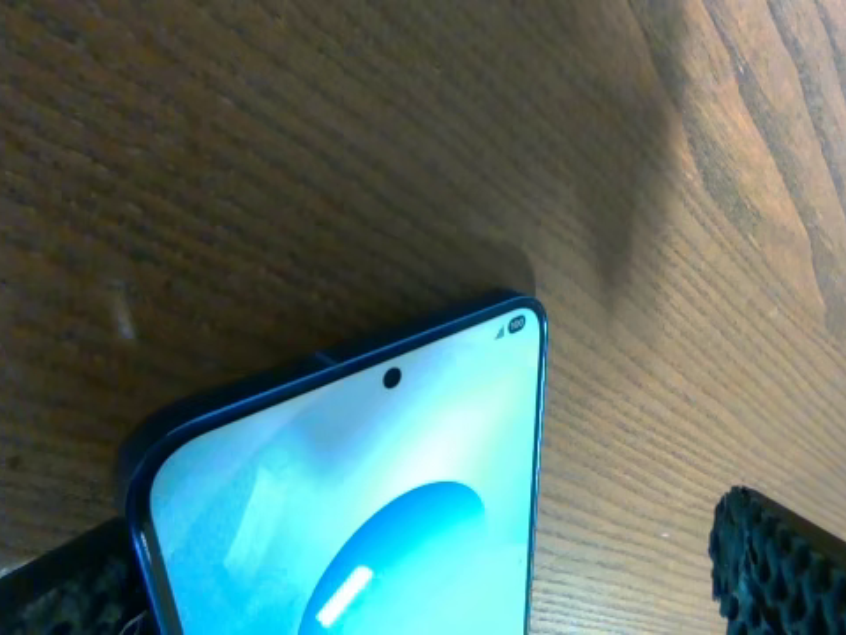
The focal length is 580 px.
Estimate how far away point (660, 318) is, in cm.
14.1
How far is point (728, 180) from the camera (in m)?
0.14
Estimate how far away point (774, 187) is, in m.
0.15
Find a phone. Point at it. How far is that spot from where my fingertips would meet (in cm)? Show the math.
Where the fingertips would meet: pixel (455, 521), depth ≈ 9.5 cm
Phone: pixel (328, 484), depth ≈ 9.2 cm
Ahead = object depth - fingertip depth = 9.2 - 9.5 = -0.3 cm
Right of the fingertips ≈ -2.0 cm
Down from the fingertips ≈ -0.7 cm
Straight-line distance = √(ahead² + right² + down²) = √((-0.3)² + (-2.0)² + (-0.7)²) = 2.1 cm
